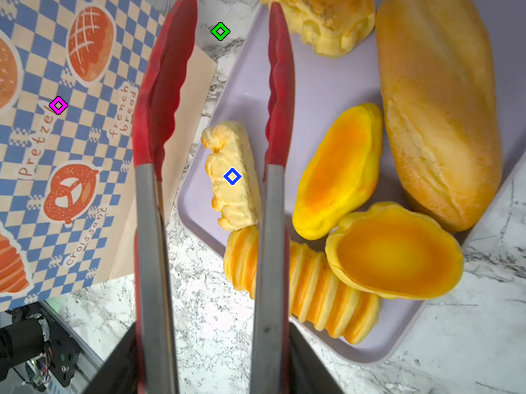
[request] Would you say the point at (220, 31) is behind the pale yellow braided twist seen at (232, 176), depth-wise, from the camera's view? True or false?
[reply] true
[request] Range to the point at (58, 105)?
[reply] 0.183 m
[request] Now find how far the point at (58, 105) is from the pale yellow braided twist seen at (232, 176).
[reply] 0.160 m
